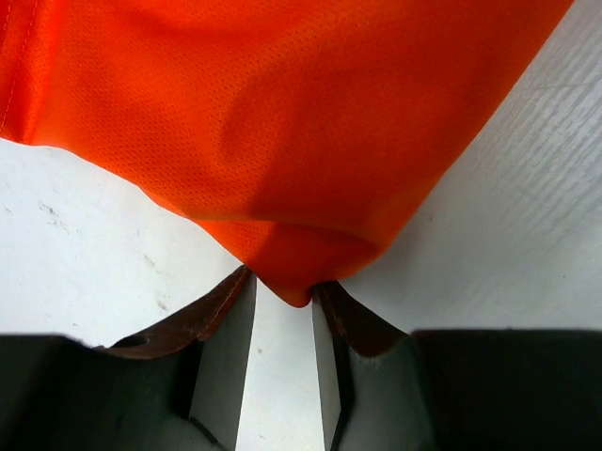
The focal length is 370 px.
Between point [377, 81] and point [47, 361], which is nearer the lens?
point [47, 361]
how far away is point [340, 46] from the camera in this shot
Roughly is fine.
9 centimeters
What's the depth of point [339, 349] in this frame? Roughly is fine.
6 centimeters
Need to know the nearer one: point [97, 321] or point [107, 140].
point [107, 140]
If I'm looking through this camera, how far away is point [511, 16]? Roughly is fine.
9 centimeters
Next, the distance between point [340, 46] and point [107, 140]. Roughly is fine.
8 centimeters
